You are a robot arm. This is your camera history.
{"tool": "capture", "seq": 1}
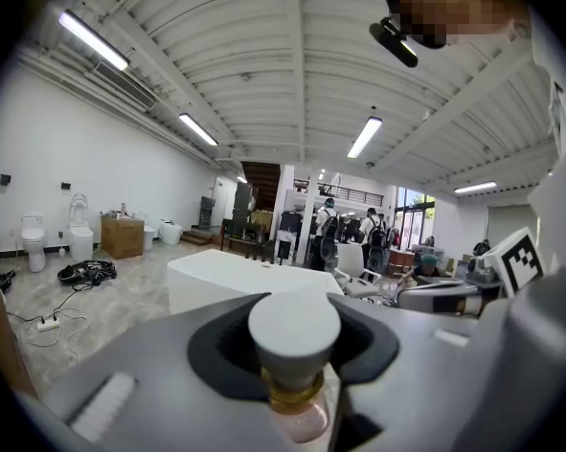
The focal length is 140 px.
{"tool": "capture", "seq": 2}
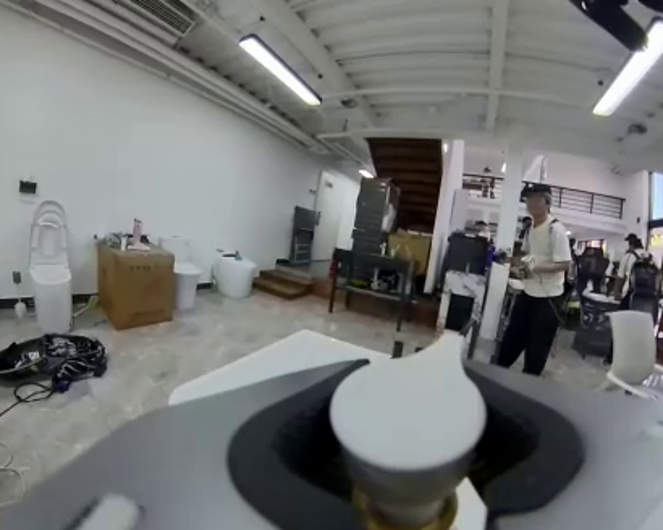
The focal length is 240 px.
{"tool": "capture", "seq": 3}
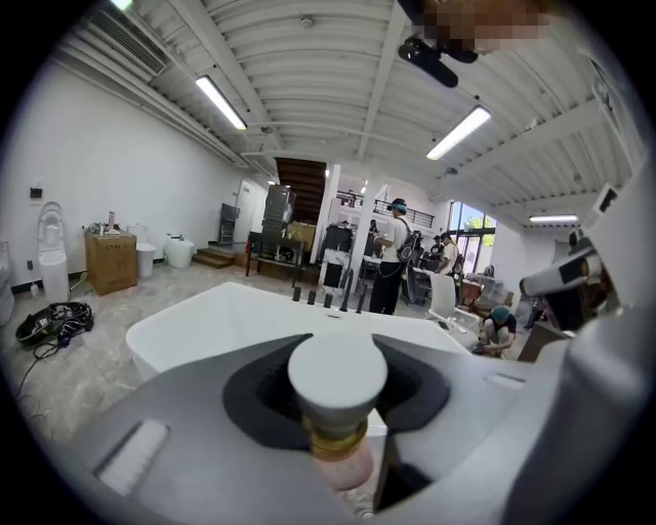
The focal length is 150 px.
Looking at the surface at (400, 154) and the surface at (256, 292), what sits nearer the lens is the surface at (256, 292).
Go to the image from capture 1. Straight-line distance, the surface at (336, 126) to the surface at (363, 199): 5.6 m.
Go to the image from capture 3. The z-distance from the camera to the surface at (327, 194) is 3.2 m.
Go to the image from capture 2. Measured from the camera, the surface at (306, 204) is 4.8 m away.
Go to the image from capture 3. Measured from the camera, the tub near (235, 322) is 0.8 m away.
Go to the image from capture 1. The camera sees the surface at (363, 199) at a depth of 6.7 m.
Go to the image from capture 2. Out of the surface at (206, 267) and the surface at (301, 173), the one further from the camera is the surface at (301, 173).
